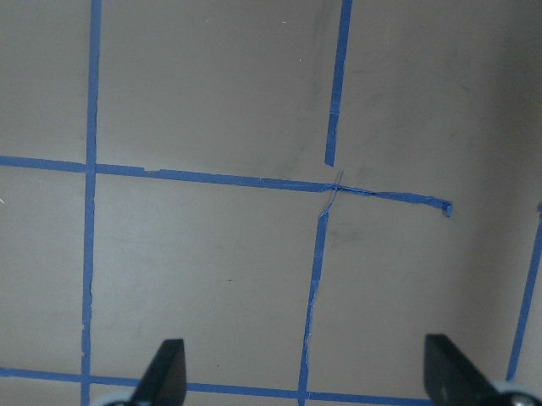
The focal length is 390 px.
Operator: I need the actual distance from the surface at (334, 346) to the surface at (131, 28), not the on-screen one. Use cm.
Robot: ~39.5 cm
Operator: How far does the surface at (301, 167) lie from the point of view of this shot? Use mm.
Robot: I'd estimate 408 mm.
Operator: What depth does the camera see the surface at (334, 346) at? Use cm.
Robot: It's roughly 44.0 cm from the lens.
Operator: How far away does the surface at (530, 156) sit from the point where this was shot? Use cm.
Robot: I'd say 41.0 cm.
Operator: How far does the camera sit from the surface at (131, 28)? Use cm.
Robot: 38.4 cm, roughly.
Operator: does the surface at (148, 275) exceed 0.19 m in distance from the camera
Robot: Yes
